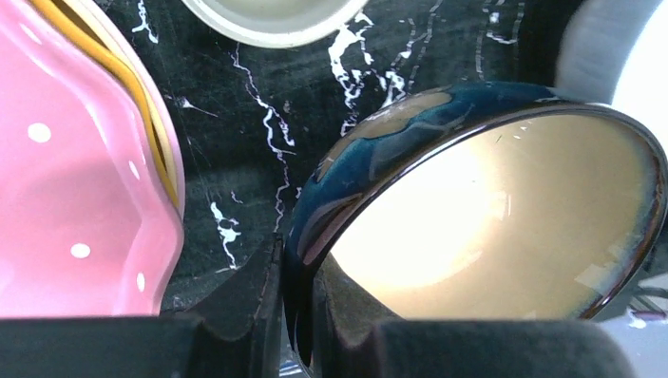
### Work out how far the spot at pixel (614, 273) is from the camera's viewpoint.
The spot at pixel (614, 273) sits about 14.8 cm away.

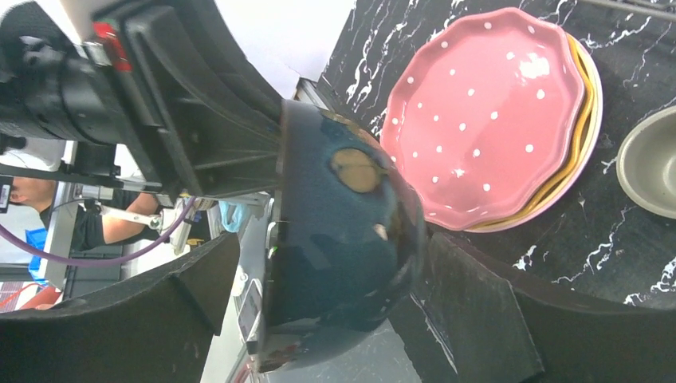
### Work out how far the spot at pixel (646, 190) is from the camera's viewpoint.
The spot at pixel (646, 190) sits about 21.9 cm away.

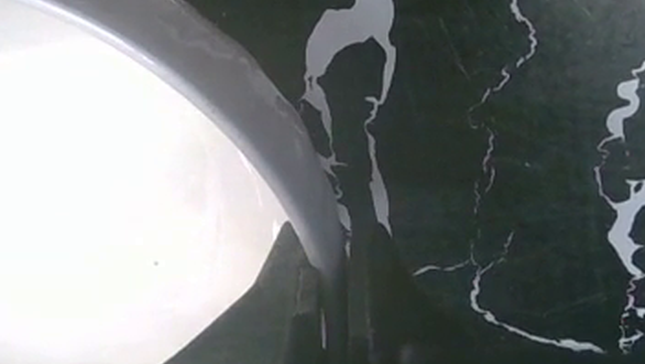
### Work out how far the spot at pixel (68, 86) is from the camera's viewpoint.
The spot at pixel (68, 86) sits about 14.9 cm away.

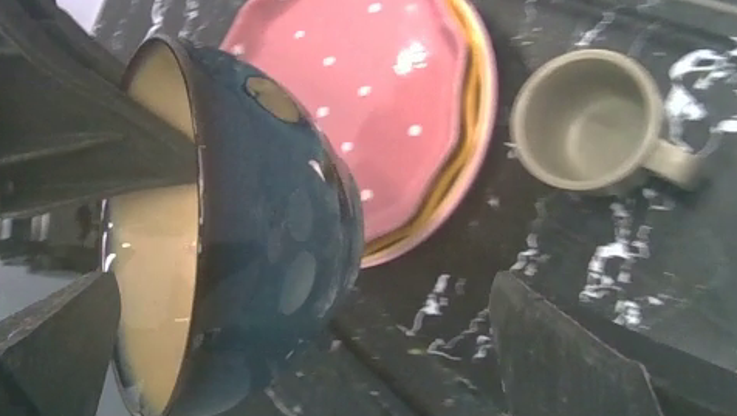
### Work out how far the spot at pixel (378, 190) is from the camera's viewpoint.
The spot at pixel (378, 190) sits about 38.9 cm away.

